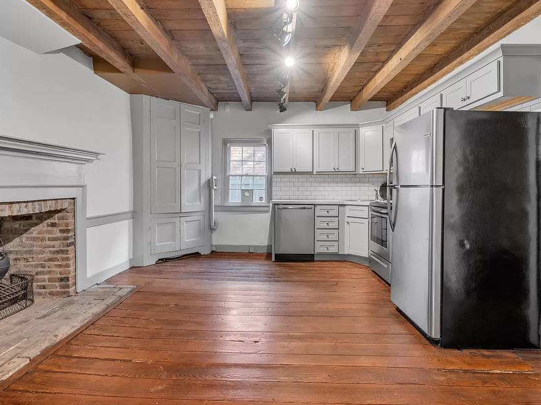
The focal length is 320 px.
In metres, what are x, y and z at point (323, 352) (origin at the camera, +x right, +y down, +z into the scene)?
(0.36, 1.03, 2.22)

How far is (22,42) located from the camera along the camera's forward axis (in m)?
2.61

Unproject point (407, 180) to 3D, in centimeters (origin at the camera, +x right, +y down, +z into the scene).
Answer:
(112, -18, 260)

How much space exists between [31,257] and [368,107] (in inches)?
197

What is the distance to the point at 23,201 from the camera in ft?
8.59

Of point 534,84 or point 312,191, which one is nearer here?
point 534,84

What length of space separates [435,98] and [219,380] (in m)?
3.32

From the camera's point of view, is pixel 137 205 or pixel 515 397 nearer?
pixel 515 397

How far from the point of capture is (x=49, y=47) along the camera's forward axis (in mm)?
2785

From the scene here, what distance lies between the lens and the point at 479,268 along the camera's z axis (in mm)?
2263

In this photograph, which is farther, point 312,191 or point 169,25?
point 312,191

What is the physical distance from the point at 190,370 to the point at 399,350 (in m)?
1.40

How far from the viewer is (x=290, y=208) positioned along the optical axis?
4822 millimetres

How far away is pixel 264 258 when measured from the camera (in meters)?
5.12

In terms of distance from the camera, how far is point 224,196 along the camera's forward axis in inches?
220

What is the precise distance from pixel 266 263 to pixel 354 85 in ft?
9.38

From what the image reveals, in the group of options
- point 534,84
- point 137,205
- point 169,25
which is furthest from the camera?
point 137,205

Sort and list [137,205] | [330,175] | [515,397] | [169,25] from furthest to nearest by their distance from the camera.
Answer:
[330,175]
[137,205]
[169,25]
[515,397]

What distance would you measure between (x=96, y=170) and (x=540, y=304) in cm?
424

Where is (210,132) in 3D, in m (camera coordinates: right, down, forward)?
(-1.01, -1.18, 5.42)

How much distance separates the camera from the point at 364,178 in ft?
17.6

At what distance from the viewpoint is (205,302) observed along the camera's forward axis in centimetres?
315

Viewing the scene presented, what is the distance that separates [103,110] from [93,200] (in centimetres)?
107
